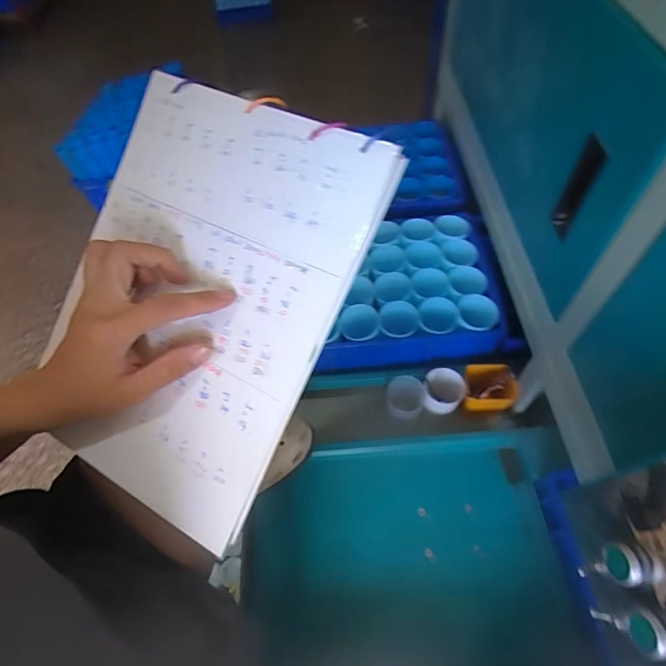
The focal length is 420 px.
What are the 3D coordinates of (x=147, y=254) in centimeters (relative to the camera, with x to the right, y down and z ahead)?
(-12.4, -5.2, 28.1)

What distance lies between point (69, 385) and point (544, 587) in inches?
23.73

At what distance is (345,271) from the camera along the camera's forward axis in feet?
0.89

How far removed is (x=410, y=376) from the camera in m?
0.70

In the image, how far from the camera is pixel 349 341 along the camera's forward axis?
2.183 feet

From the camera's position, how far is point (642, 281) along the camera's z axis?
389 mm

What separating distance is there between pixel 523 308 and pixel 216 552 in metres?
0.71

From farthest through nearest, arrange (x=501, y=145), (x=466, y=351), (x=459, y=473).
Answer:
(x=501, y=145) > (x=466, y=351) > (x=459, y=473)

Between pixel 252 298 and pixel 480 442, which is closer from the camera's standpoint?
pixel 252 298

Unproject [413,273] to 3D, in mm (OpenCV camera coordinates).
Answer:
(139, -103, 734)

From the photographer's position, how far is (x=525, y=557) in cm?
57.9

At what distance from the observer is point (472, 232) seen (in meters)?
0.85

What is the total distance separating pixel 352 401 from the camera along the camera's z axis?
78.7 centimetres

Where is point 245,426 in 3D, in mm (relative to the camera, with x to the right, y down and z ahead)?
(-59, 63, 287)

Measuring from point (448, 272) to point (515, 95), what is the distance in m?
0.31

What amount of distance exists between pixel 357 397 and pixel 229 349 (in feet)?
1.71

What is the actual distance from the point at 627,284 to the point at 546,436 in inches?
12.99

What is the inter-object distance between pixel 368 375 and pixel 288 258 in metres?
0.47

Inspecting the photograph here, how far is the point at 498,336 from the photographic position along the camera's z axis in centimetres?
68.9

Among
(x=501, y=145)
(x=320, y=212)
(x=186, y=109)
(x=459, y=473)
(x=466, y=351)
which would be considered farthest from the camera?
(x=501, y=145)

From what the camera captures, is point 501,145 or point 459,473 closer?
point 459,473

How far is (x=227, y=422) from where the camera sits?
0.29 m

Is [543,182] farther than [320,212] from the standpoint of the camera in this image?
Yes
